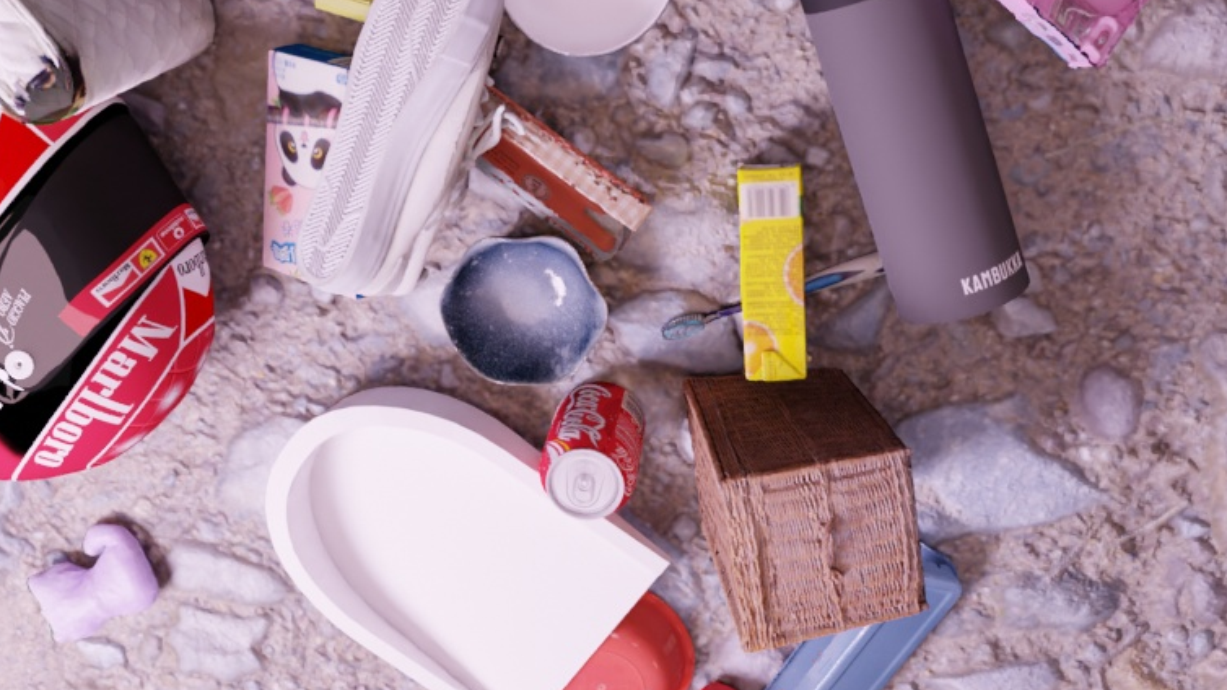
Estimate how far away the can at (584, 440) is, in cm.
100.4
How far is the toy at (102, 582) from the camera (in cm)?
114.6
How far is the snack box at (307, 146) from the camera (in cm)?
98.7
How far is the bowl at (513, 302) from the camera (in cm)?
100.2
